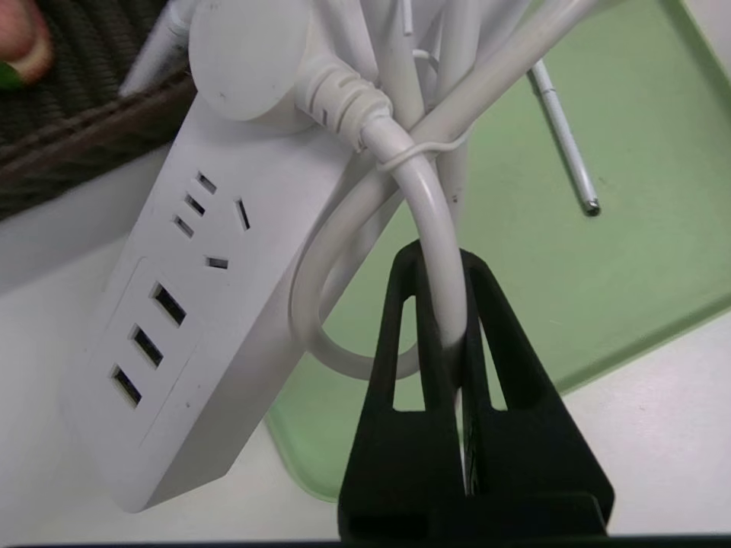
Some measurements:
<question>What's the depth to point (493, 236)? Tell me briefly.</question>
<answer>Point (493, 236) has a depth from the camera of 33 cm.</answer>
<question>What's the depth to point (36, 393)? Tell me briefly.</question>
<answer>Point (36, 393) has a depth from the camera of 34 cm.</answer>
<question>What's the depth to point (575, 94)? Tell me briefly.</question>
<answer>Point (575, 94) has a depth from the camera of 34 cm.</answer>
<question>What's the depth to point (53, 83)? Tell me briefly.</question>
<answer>Point (53, 83) has a depth from the camera of 36 cm.</answer>
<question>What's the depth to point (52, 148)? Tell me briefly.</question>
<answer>Point (52, 148) has a depth from the camera of 26 cm.</answer>
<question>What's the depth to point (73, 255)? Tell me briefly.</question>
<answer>Point (73, 255) has a depth from the camera of 36 cm.</answer>
